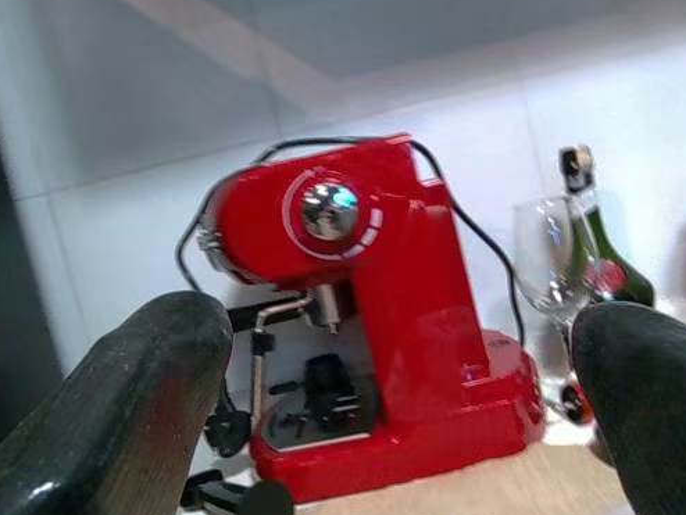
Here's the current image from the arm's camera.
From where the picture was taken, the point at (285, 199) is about 46 cm away.
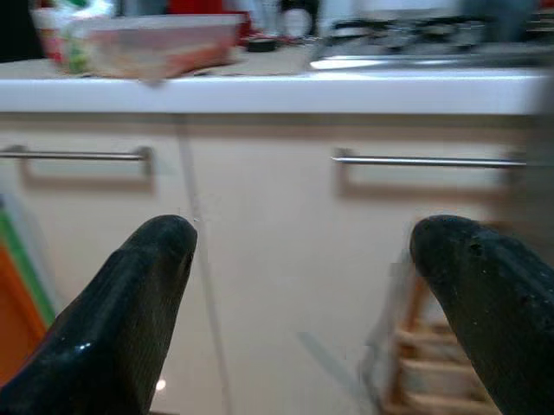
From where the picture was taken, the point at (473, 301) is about 8 cm away.
